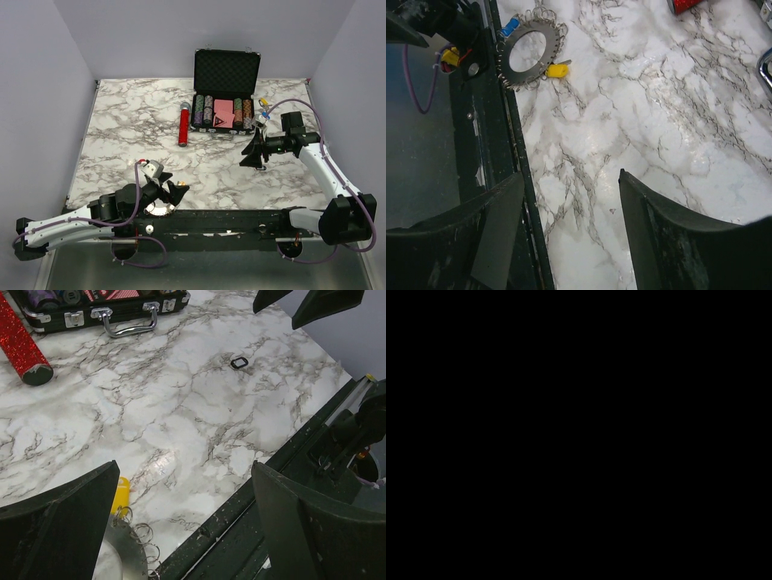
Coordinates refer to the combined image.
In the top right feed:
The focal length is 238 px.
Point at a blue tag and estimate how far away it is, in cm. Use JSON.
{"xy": [509, 27], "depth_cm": 47.1}
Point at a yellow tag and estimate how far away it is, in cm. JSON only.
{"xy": [556, 70], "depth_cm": 38.4}
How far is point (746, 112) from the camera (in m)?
0.27
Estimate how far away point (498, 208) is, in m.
0.10
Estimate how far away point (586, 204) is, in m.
0.32
